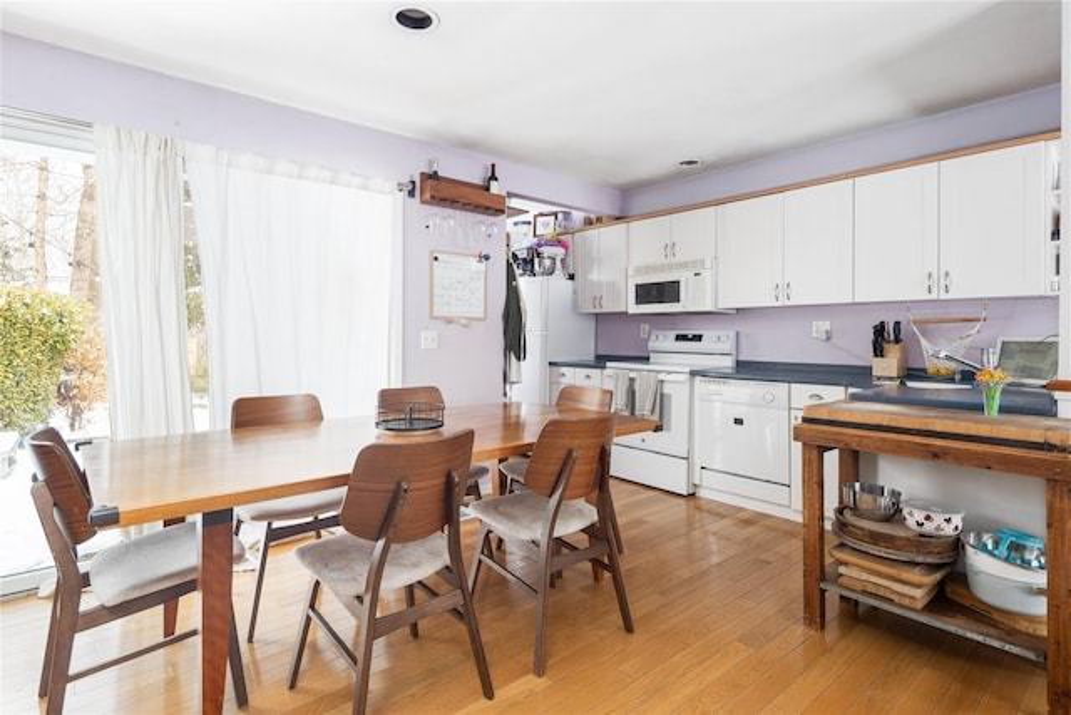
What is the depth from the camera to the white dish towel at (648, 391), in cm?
407.8
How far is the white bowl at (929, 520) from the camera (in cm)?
198.8
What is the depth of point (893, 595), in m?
2.022
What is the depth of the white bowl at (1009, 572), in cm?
182.5
